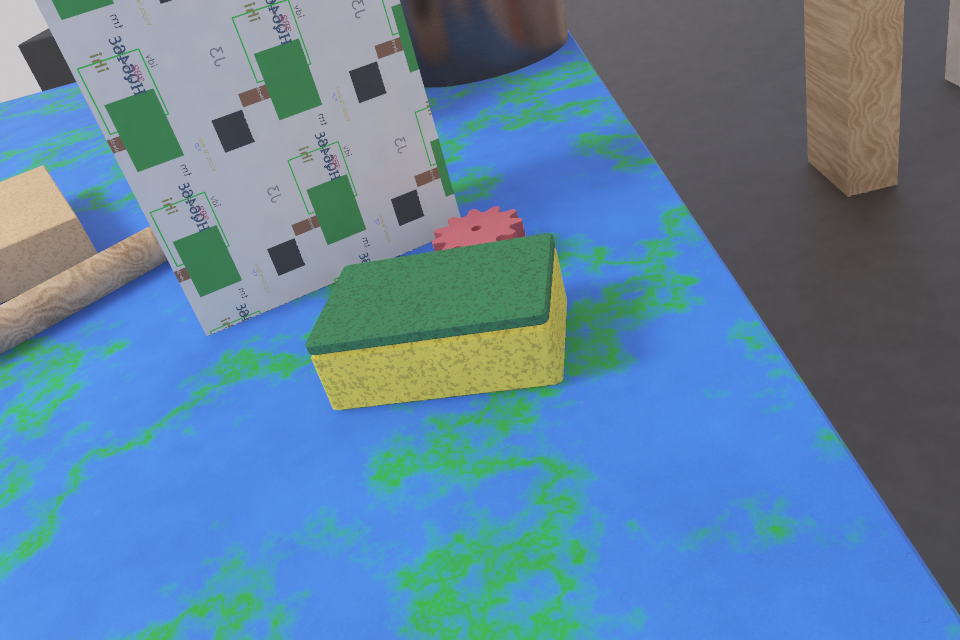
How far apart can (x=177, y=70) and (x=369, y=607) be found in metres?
0.260

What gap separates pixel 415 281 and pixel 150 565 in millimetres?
152

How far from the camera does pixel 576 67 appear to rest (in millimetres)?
677

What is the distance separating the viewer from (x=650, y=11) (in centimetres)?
364.3

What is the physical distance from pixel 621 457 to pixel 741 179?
193.9 cm

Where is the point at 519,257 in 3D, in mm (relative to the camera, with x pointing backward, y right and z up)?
(-346, 17, 27)

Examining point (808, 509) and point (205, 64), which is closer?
point (808, 509)

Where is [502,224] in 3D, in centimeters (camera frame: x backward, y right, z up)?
(-40.9, 1.1, 4.8)

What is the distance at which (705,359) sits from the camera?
0.318m

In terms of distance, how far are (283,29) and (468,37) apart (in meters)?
0.333

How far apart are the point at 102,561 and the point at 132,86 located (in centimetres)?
20.9

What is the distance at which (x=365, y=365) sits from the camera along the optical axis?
33.0cm

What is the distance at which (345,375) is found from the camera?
33.4 cm

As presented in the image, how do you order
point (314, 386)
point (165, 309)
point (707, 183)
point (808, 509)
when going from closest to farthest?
point (808, 509), point (314, 386), point (165, 309), point (707, 183)

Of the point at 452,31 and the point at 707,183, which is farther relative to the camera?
the point at 707,183

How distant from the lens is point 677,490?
0.265 m

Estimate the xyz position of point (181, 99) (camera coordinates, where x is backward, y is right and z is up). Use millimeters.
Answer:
(-380, -140, 104)

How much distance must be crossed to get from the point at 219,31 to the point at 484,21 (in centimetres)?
35.4

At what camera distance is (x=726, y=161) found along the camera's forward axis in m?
2.183

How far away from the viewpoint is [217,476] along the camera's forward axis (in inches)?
13.01

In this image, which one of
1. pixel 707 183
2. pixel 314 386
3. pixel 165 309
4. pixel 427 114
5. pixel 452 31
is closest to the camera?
pixel 314 386

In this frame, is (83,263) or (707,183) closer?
(83,263)

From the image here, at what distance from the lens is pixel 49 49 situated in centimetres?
255.5
